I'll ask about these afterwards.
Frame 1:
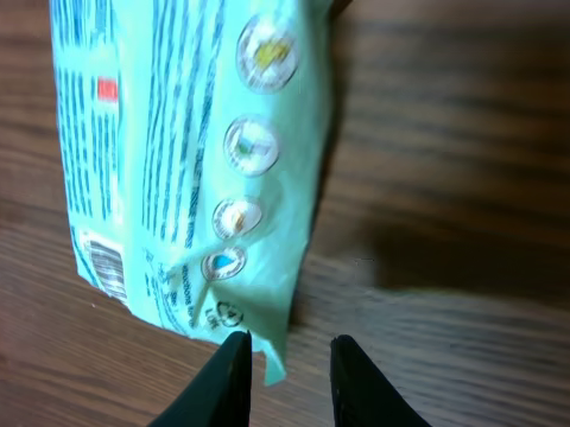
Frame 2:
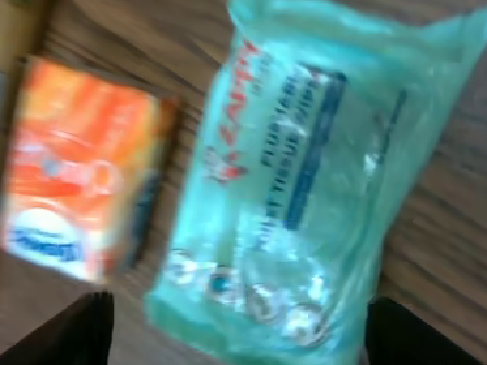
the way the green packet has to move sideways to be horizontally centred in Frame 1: right.
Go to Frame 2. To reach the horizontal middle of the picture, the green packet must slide left.
